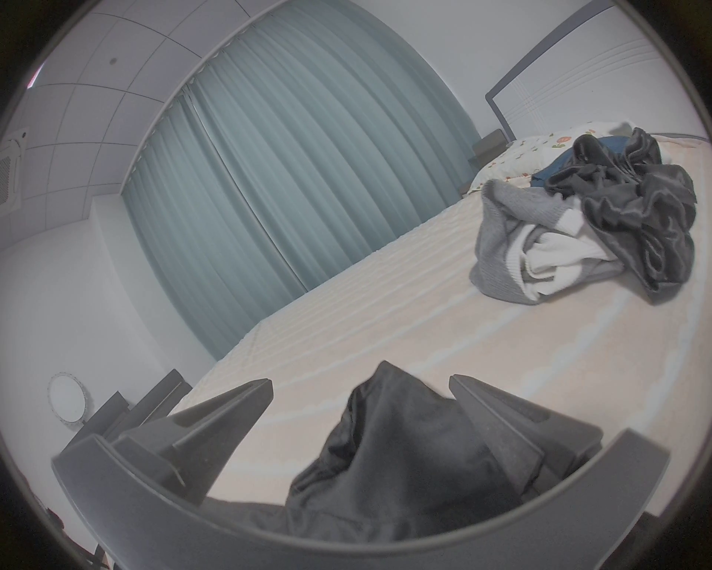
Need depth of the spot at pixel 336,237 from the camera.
1.341 m
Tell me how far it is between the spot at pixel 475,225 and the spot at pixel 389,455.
0.508 m
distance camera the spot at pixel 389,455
0.104 m
